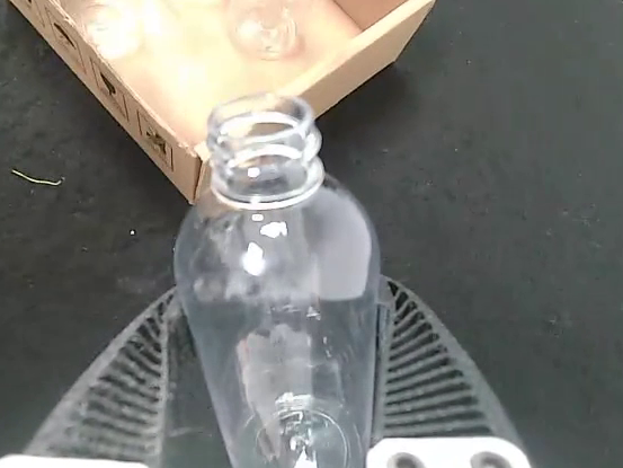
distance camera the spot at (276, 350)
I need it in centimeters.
It's about 11.0cm away.

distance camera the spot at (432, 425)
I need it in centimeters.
It's about 8.7cm away.

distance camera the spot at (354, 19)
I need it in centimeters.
It's about 29.8cm away.

